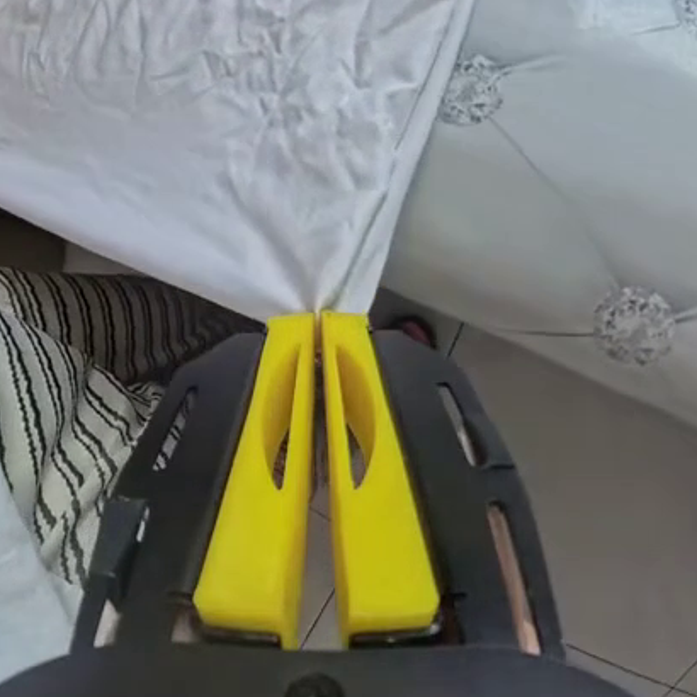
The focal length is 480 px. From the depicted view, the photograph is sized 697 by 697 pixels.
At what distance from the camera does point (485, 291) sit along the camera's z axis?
0.207 meters

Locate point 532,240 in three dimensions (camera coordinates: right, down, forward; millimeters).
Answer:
(76, -43, 187)

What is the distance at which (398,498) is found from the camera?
7.5cm

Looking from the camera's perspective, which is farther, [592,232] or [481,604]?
[592,232]

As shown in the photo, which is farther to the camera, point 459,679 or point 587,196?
point 587,196

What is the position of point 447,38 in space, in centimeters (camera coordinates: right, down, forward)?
(4.6, -13.2, 18.0)

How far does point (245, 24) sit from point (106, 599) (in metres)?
0.247

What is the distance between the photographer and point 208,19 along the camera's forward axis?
0.689 ft

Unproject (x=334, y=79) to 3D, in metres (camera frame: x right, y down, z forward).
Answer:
(-0.004, -0.118, 0.192)

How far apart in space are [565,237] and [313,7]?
0.509 ft

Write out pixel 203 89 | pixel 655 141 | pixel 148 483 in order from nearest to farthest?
pixel 148 483 < pixel 655 141 < pixel 203 89

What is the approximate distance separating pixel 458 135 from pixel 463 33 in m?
0.048

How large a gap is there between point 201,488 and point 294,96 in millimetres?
184

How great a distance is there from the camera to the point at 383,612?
60 mm

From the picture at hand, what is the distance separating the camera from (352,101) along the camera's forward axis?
190mm

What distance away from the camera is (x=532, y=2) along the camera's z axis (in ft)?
0.552

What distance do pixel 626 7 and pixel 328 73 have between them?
136 millimetres

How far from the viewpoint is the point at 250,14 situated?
203mm

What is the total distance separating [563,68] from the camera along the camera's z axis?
0.168 meters

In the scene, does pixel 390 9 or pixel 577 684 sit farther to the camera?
pixel 390 9

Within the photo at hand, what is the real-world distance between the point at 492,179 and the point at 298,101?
0.092 meters

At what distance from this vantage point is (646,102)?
0.158m

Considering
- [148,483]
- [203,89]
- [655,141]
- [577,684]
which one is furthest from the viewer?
[203,89]
